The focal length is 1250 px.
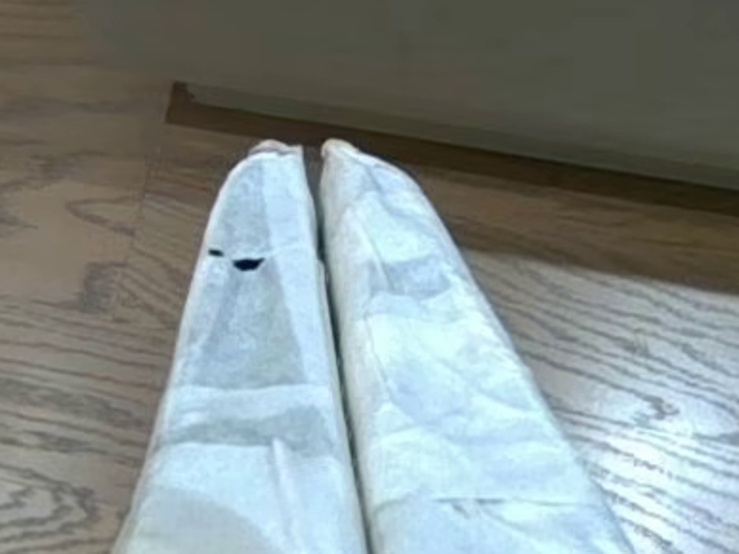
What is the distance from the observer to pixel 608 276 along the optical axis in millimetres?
926

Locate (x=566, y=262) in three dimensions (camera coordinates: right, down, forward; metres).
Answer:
(0.139, -0.011, 0.927)

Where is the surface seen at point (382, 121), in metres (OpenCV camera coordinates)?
(0.007, -0.109, 0.873)

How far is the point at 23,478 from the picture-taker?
34.21 inches

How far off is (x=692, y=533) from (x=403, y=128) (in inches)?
13.33

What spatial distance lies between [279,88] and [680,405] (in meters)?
0.356

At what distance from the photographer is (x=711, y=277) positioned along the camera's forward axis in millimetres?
928

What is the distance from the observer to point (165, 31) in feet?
2.585

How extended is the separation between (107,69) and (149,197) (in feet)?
0.365

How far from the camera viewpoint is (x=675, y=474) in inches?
35.07

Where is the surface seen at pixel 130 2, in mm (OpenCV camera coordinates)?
(-148, -169, 752)

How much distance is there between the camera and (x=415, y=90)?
0.809 meters

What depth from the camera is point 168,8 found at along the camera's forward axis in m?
0.755

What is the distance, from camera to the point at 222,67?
824 millimetres

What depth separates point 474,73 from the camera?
767 mm

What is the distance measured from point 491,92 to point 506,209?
0.513 ft

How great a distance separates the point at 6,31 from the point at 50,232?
6.88 inches
